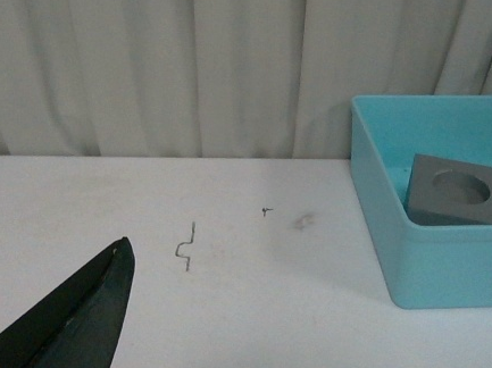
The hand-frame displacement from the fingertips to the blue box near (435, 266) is 12.7 cm right, 19.6 cm down and 19.2 cm forward.
